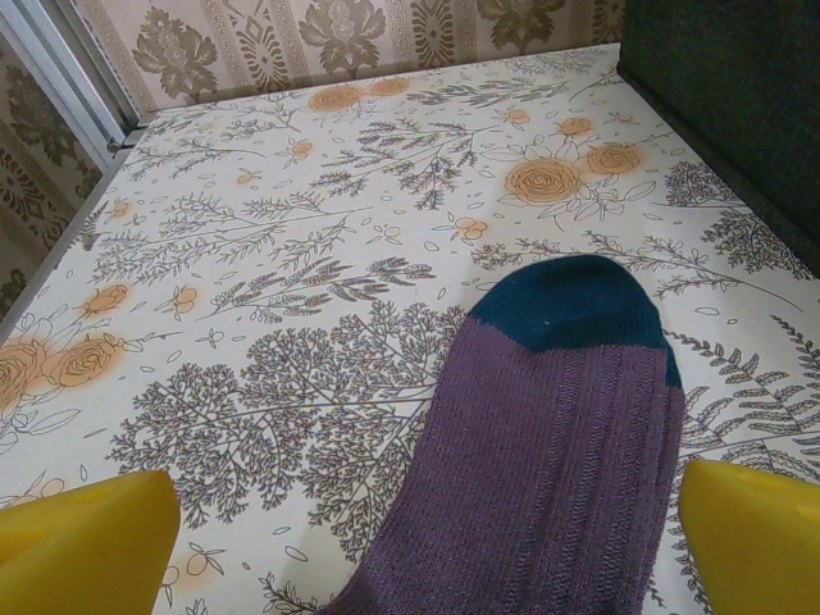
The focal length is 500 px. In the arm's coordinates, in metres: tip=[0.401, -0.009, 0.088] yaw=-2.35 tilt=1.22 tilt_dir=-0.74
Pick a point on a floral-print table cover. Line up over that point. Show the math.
Floral-print table cover: at (240, 329)
Where the gripper would land: (452, 584)
Offset right in the image ≈ -0.091 m
Offset up in the image ≈ 0.110 m
Image right, in the arm's axes = (cos(yaw), sin(yaw)) = (cos(-2.35), sin(-2.35)) = (-0.703, -0.711)
Image up, in the arm's axes = (-sin(yaw), cos(yaw)) = (0.711, -0.703)
Move = offset right × image right + offset up × image up = -0.091 × (-0.703, -0.711) + 0.110 × (0.711, -0.703) = (0.142, -0.013) m
New position = tip + move = (0.401, -0.009) + (0.142, -0.013) = (0.543, -0.022) m
Distance to move = √(0.142² + (-0.013)²) = 0.143 m
Lined up before moving (within 0.02 m)? 0.143 ≥ 0.02, so no
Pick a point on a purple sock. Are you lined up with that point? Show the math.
Purple sock: at (528, 509)
Where the gripper would land: (452, 584)
Offset right in the image ≈ 0.023 m
Offset up in the image ≈ 0.019 m
Image right, in the arm's axes = (cos(yaw), sin(yaw)) = (cos(-2.35), sin(-2.35)) = (-0.703, -0.711)
Image up, in the arm's axes = (-sin(yaw), cos(yaw)) = (0.711, -0.703)
Move = offset right × image right + offset up × image up = 0.023 × (-0.703, -0.711) + 0.019 × (0.711, -0.703) = (-0.003, -0.030) m
New position = tip + move = (0.401, -0.009) + (-0.003, -0.030) = (0.398, -0.039) m
Distance to move = √((-0.003)² + (-0.030)²) = 0.030 m
Lined up (within 0.02 m)? 0.030 ≥ 0.02, so no
